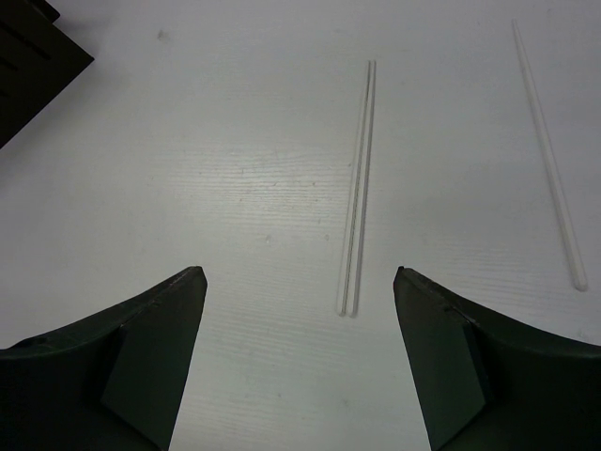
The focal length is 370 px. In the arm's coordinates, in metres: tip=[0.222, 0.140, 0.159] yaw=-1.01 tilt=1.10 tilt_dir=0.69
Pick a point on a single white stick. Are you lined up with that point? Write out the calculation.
Single white stick: at (549, 160)
Going straight down, the gripper lands at: (348, 293)
Error right in the image ≈ 0.159 m
Error up in the image ≈ 0.100 m
Image right, in the arm's axes = (cos(yaw), sin(yaw)) = (cos(-1.01), sin(-1.01)) = (0.532, -0.847)
Image up, in the arm's axes = (-sin(yaw), cos(yaw)) = (0.847, 0.532)
Move = error right × image right + error up × image up = 0.159 × (0.532, -0.847) + 0.100 × (0.847, 0.532) = (0.169, -0.081) m
Target = tip + move = (0.222, 0.140) + (0.169, -0.081) = (0.391, 0.059) m
Distance to move = √(0.169² + (-0.081)²) = 0.187 m
Lined up (within 0.02 m)? 0.187 ≥ 0.02, so no
